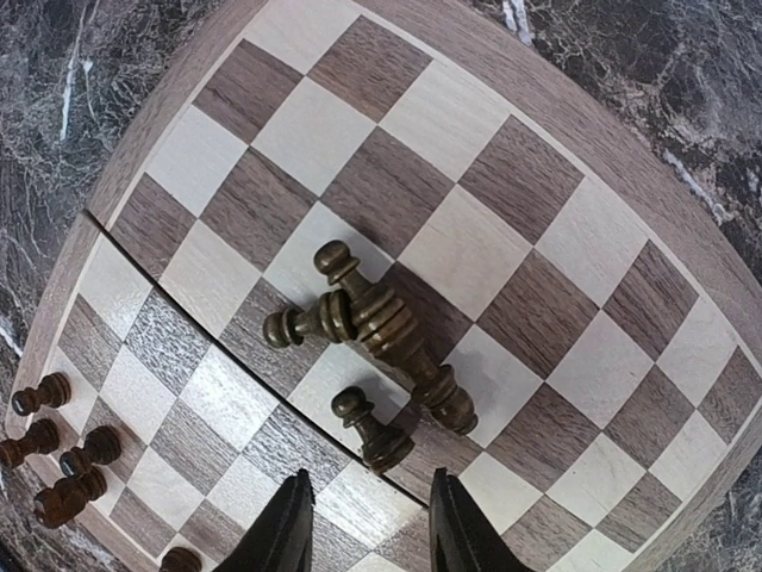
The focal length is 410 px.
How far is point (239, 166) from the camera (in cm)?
12.6
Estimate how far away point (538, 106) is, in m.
0.115
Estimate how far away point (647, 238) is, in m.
0.113
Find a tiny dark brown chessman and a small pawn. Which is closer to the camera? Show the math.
Tiny dark brown chessman: pixel (54, 390), depth ≈ 13.4 cm
Small pawn: pixel (387, 446), depth ≈ 11.4 cm
Comparison: 11.4 < 13.4
Answer: small pawn
